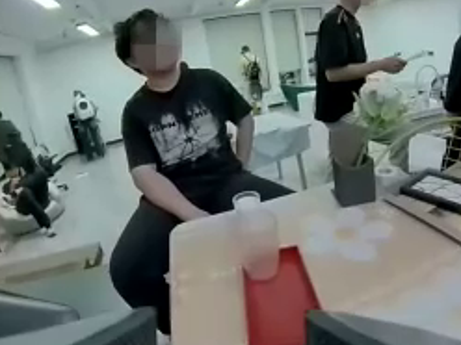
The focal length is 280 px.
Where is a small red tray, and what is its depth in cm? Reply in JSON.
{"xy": [279, 301], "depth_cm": 38.5}
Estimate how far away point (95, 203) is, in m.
3.208
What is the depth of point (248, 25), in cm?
467.2
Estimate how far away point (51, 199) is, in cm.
303.7
